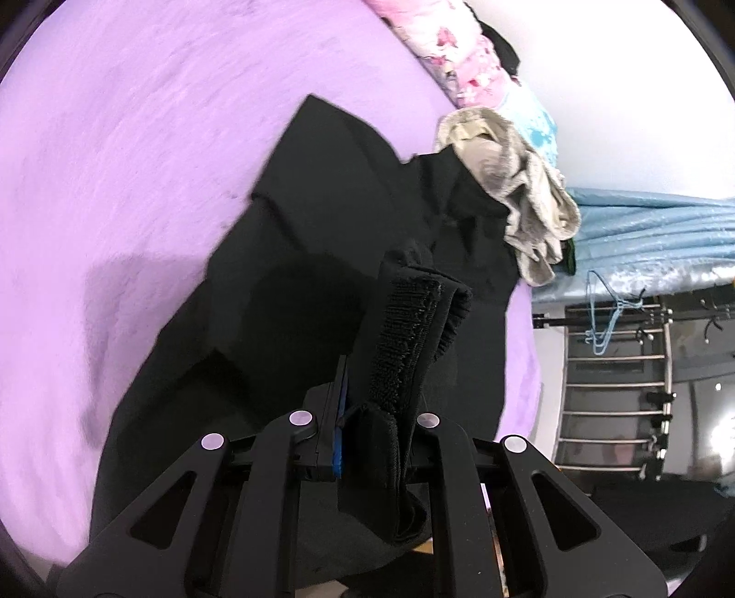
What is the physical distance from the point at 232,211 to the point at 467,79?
71.1 centimetres

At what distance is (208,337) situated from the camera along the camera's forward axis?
154 mm

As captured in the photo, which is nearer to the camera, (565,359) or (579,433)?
(579,433)

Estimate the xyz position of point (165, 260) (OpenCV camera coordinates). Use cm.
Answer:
(-13.5, -2.8, 15.9)

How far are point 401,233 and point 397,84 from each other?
1.104ft

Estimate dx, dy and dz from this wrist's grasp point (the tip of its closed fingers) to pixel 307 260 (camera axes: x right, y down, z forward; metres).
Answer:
(-0.040, -0.064, 0.072)

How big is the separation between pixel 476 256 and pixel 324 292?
0.312 metres

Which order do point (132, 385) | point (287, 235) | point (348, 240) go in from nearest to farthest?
point (132, 385), point (287, 235), point (348, 240)

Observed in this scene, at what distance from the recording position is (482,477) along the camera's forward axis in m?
0.065

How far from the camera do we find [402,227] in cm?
31.4

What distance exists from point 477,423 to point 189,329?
44.5 cm

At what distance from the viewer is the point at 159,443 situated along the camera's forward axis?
0.132m

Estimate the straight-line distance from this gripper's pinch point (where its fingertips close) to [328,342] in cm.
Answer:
8.7

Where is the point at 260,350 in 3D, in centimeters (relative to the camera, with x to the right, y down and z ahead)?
(-6.8, 3.3, 17.8)

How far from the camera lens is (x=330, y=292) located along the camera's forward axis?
214mm

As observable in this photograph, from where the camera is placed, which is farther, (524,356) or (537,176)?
(524,356)

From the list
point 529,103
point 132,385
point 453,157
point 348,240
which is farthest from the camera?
point 529,103

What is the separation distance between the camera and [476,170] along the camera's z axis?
1.415 feet

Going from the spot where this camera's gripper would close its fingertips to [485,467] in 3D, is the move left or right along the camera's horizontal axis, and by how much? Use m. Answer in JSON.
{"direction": "right", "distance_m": 0.035}

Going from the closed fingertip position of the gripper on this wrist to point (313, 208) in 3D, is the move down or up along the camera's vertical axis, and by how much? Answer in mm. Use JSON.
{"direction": "up", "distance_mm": 107}

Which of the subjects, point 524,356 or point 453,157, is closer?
point 453,157

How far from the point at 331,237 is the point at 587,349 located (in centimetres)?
141.0

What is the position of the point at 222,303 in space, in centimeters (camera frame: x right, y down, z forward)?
(-8.4, 0.2, 15.6)

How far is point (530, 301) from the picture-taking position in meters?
0.765

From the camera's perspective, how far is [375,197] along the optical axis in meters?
0.282

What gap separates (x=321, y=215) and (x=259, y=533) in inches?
8.38

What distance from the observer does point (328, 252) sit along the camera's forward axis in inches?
8.45
